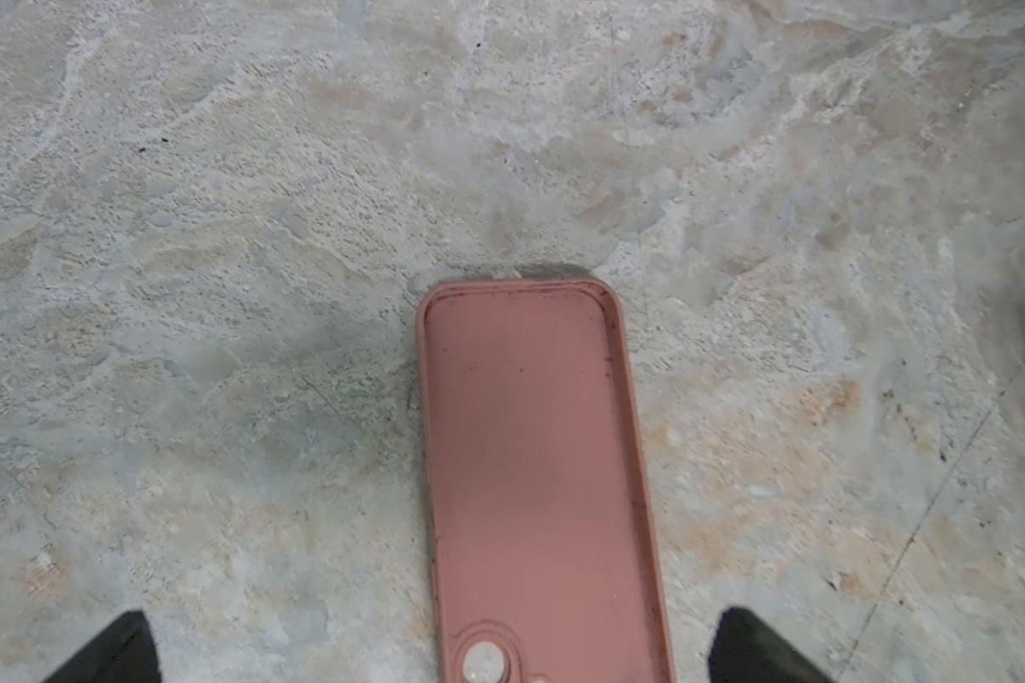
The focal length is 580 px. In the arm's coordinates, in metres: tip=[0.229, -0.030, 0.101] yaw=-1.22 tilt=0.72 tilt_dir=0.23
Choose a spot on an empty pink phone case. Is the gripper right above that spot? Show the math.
Empty pink phone case: at (546, 534)
Spot straight below the gripper: (392, 553)
Error right in the image ≈ 0.052 m
Error up in the image ≈ 0.005 m
Image right, in the arm's axes = (cos(yaw), sin(yaw)) = (cos(-1.22), sin(-1.22)) = (0.344, -0.939)
Image up, in the arm's axes = (-sin(yaw), cos(yaw)) = (0.939, 0.344)
Move = error right · image right + error up · image up = 0.052 · (0.344, -0.939) + 0.005 · (0.939, 0.344) = (0.023, -0.047) m
New position = tip + move = (0.229, -0.030) + (0.023, -0.047) = (0.252, -0.077) m
Distance to move = √(0.023² + (-0.047)²) = 0.052 m
Lined up (within 0.02 m)? 0.052 ≥ 0.02, so no
